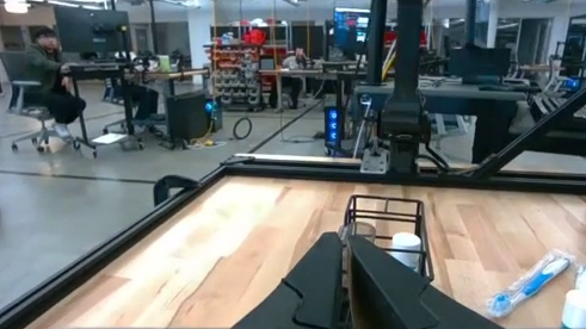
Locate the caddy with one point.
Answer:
(344, 292)

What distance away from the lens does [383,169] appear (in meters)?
0.70

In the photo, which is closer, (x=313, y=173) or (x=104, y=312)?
(x=104, y=312)

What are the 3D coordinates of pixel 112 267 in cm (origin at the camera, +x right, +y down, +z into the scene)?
(-19.3, 11.1, 41.8)

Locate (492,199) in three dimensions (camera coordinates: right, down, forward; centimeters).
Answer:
(32.1, 5.7, 60.6)

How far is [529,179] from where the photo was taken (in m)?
0.63

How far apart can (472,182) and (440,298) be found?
64.3 centimetres

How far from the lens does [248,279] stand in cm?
41.2

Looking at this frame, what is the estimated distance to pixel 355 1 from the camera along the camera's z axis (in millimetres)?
4018

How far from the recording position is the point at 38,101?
10.849 ft

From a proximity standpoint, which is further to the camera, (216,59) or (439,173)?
(216,59)

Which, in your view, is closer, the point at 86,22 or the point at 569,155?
the point at 569,155

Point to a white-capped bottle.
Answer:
[403,248]

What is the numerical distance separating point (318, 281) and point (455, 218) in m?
0.53

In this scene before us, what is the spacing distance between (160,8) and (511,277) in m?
4.44

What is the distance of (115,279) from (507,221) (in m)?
0.51

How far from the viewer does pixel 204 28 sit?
4.15 m

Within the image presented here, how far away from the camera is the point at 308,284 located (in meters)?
0.07

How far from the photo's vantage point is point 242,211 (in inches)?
22.32
